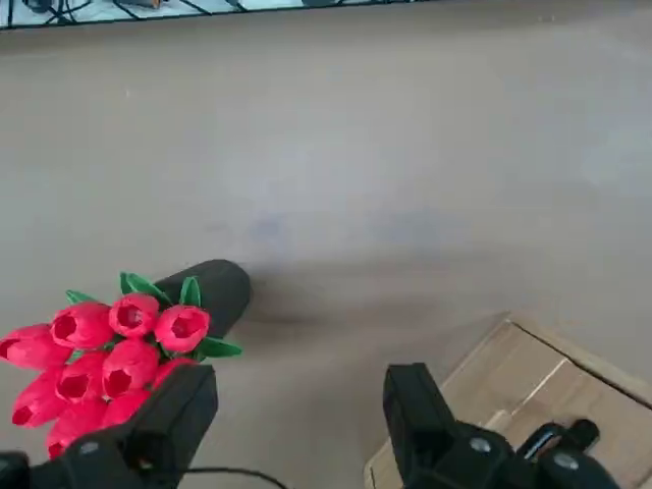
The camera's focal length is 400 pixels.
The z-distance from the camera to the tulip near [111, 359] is 0.258 m.
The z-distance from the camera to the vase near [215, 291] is 0.433 m.
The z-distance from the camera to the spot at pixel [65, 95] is 0.567 m.
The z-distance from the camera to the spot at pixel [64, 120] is 0.570 m.
